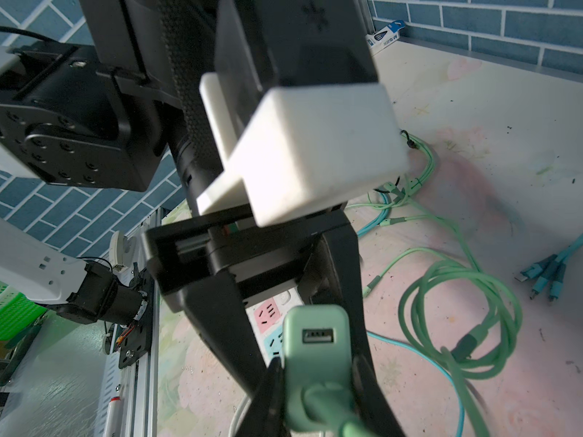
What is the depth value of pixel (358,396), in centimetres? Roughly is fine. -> roughly 7 cm
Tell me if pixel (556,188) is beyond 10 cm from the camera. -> yep
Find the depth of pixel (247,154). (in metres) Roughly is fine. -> roughly 0.06 m
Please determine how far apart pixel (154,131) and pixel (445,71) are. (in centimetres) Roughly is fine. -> roughly 47 cm
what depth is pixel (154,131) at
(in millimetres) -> roughly 146 mm
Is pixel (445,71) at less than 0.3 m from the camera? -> nope
